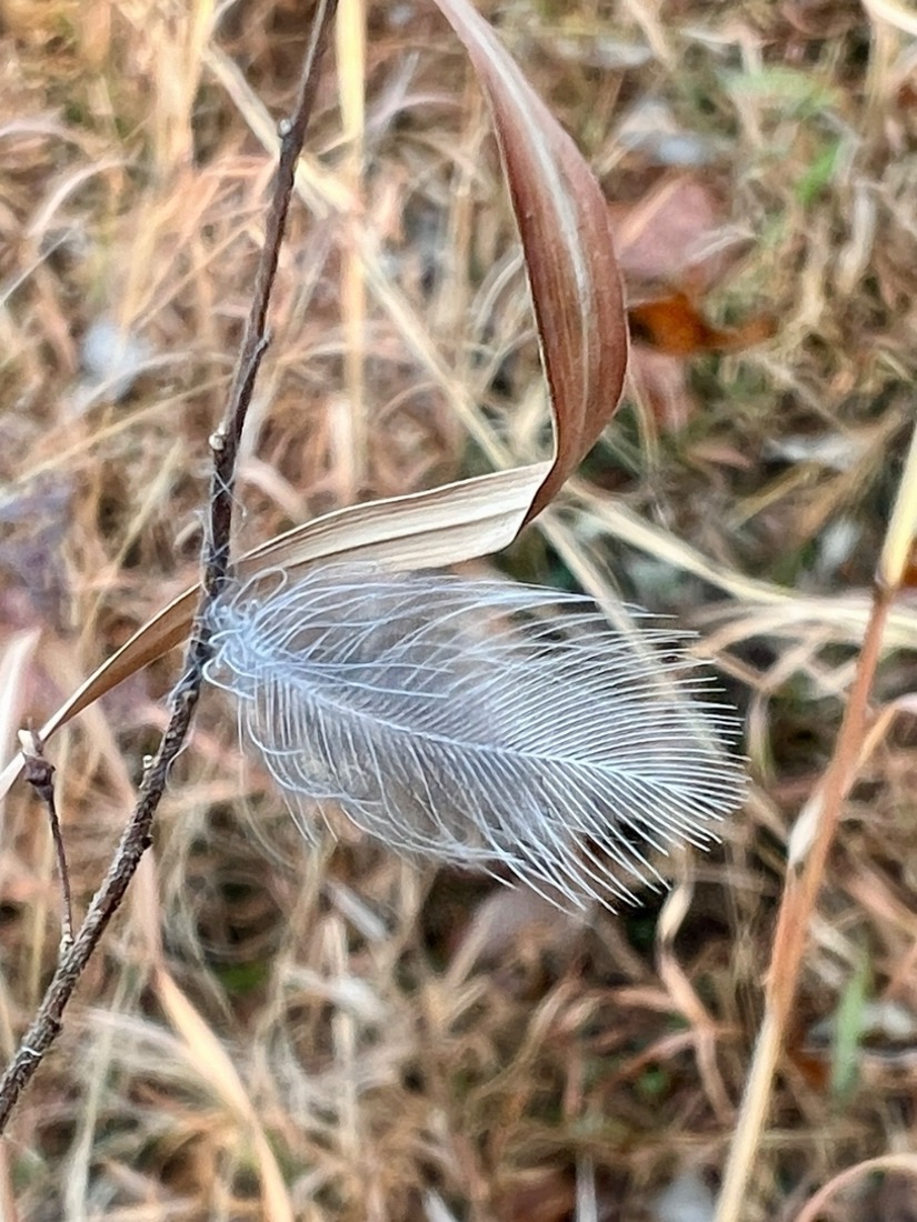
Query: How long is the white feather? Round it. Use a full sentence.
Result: Based on the photo, the length of the white feather is estimated at 5 centimeters.
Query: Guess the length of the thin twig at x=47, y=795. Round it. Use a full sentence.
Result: Measured along its longest side, the thin twig at x=47, y=795 is about 2 centimeters.
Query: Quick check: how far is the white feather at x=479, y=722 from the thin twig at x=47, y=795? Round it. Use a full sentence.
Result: From the white feather at x=479, y=722 to the thin twig at x=47, y=795 it is 4 centimeters.
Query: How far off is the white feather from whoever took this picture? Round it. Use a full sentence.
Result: The depth of the white feather is 17 centimeters.
